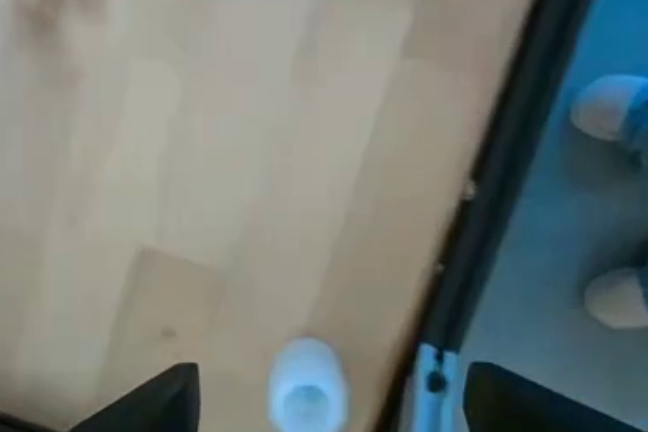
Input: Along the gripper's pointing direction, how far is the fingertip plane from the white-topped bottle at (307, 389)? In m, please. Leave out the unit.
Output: 0.107
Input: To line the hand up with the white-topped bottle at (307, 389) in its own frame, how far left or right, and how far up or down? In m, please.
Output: 0.002 right, then 0.060 down
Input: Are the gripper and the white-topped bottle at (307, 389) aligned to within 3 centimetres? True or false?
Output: false
